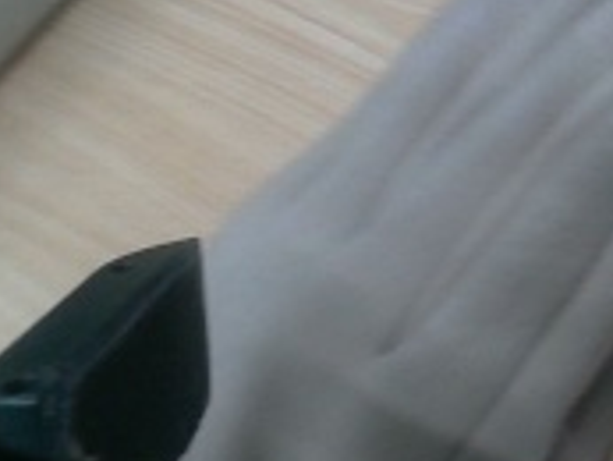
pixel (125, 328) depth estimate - 0.08 m
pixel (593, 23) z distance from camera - 0.15 m
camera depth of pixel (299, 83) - 0.22 m
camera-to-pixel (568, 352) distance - 0.12 m
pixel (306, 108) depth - 0.21 m
